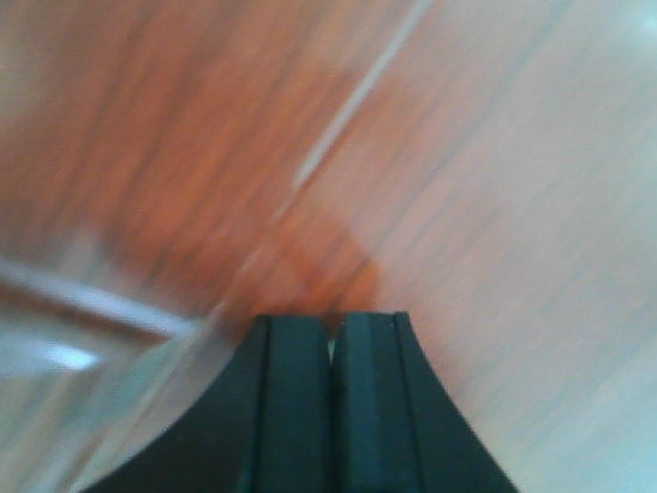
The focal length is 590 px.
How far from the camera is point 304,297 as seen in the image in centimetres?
11.7

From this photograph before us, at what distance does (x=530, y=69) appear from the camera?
3.93 inches

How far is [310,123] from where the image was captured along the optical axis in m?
0.10

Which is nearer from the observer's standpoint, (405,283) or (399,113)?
(399,113)

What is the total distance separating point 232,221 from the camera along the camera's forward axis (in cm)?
10.3

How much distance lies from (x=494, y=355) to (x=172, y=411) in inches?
2.85

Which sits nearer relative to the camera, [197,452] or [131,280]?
[197,452]

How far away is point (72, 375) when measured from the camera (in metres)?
0.11

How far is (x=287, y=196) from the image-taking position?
4.06 inches

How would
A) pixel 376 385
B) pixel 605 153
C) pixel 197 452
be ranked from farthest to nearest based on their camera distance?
pixel 605 153
pixel 376 385
pixel 197 452

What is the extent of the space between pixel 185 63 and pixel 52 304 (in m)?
0.05

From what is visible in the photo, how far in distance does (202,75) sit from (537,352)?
101 mm

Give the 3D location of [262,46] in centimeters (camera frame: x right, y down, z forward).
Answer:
(-1.0, -3.0, 8.8)

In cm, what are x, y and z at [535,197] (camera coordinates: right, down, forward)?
(4.0, -1.0, 11.6)

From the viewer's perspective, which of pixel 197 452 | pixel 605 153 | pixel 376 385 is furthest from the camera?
pixel 605 153

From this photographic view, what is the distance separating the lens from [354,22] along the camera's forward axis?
89 millimetres

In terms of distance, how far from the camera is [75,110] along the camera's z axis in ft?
0.29

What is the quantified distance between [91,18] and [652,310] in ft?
0.43

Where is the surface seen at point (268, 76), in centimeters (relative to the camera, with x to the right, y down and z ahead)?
(-0.9, -2.6, 9.0)

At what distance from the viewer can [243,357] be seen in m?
0.10

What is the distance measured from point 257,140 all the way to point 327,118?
12mm

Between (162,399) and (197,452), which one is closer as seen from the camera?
(197,452)
